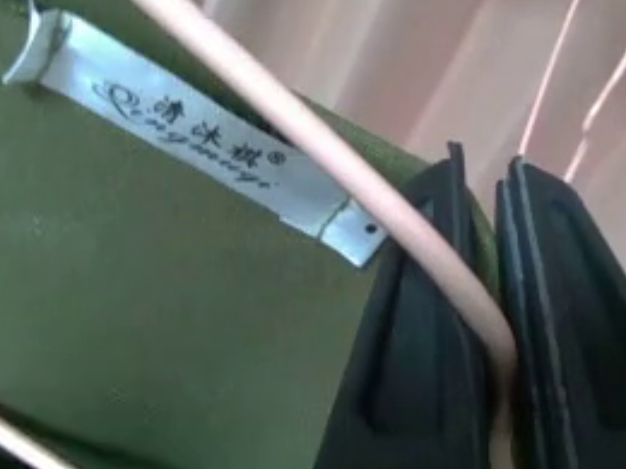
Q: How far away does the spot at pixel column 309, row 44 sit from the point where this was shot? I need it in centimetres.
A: About 81.4 cm
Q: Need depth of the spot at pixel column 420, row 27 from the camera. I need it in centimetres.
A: About 73.3 cm
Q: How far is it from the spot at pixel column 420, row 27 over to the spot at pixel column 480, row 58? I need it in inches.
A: About 2.5 in
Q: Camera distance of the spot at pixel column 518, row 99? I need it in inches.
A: About 28.8 in
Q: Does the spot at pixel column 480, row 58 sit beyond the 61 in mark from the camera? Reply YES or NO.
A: NO
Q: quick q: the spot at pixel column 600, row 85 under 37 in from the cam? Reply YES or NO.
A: YES
